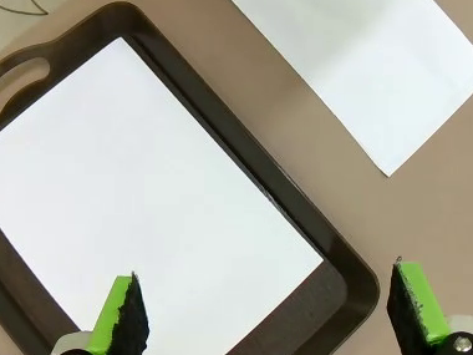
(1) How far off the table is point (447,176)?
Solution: 0.0 centimetres
